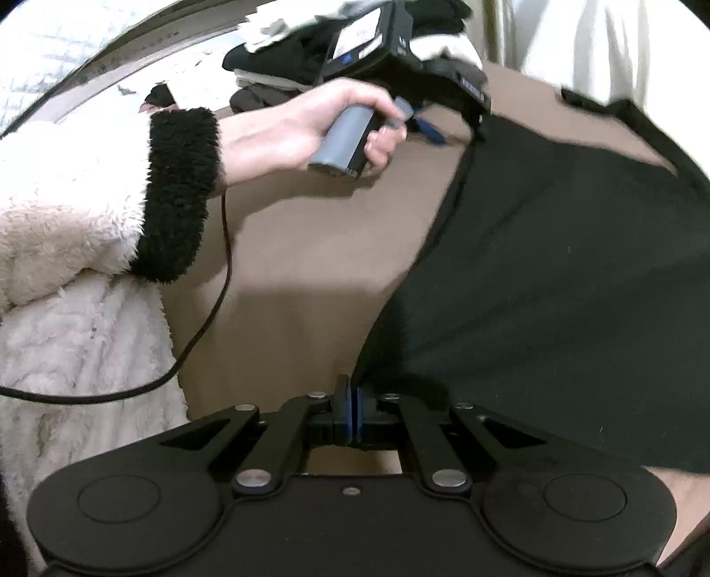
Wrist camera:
Checking: how far is the surface at x=406, y=496 from the surface at x=582, y=88? In centimeters, please.
Answer:
94.6 centimetres
What depth does the camera see the surface at x=582, y=88 at? In centimeters, please.
Answer:
53.1 centimetres
Looking at this photo, is the surface at x=440, y=483 or the surface at x=338, y=432 farther from where the picture was taken?
Answer:
the surface at x=338, y=432
How far from the camera would you say the surface at x=424, y=525 is? In centimeters, please.
Answer:
4.7 centimetres
